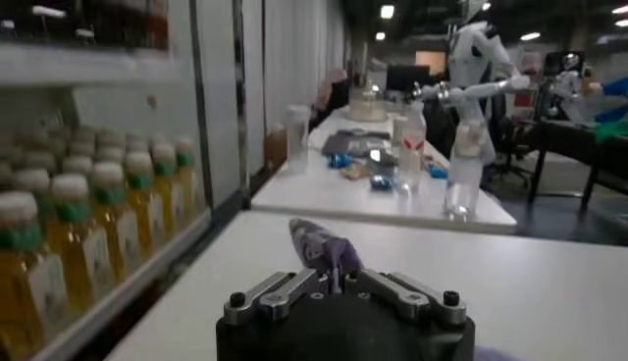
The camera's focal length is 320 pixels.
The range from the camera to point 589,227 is 242 cm.
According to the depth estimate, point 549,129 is 255 cm from the camera.
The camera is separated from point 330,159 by 114 cm.
